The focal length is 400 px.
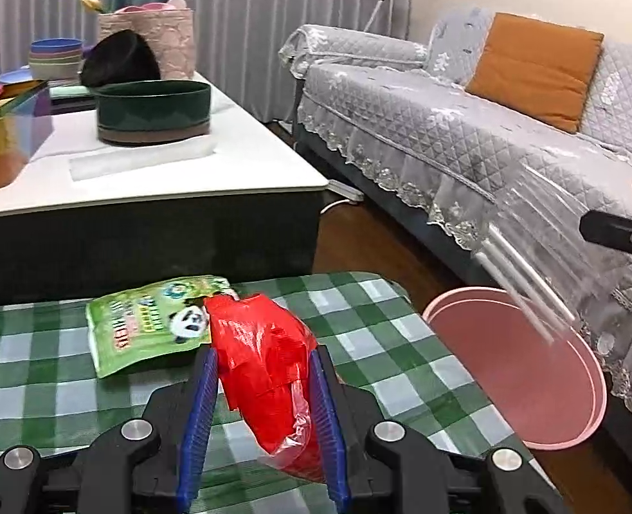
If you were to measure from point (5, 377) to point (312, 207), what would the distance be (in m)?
0.303

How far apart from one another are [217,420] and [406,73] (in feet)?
5.875

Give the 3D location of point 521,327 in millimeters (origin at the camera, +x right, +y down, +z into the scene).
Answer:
(285, 94, 487)

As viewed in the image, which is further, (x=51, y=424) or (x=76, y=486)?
(x=51, y=424)

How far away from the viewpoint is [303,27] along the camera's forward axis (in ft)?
5.177

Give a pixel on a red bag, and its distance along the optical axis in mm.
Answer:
(272, 378), 120 mm

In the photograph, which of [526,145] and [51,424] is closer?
[51,424]

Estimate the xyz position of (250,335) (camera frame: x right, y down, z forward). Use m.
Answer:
(-0.021, 0.025, 0.125)

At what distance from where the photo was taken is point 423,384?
297 millimetres

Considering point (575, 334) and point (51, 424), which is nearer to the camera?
point (51, 424)

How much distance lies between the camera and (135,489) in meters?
0.059

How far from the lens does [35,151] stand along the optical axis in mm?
355

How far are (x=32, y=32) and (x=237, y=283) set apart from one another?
2.018 metres

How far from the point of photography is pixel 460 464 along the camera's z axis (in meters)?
0.073

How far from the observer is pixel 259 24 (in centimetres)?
188.2

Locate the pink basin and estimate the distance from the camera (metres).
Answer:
(523, 372), 0.493 metres

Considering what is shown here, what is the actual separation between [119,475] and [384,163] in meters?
1.163

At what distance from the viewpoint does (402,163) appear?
1.063 meters

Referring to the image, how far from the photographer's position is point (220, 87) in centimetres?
201.2
